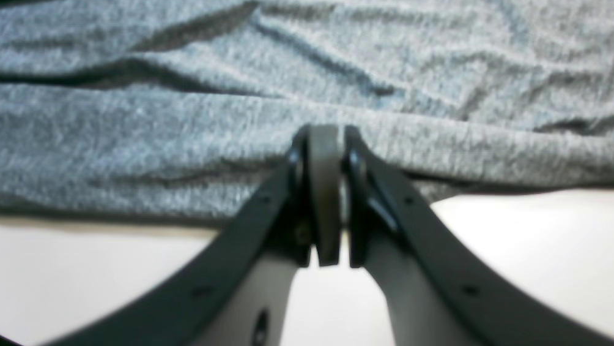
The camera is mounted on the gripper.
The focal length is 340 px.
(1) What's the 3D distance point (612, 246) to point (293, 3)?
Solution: The straight-line distance between point (612, 246) and point (293, 3) is 24.1 cm.
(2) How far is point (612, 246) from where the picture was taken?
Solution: Point (612, 246) appears at a camera distance of 17.0 cm.
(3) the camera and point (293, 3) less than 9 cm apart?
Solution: No
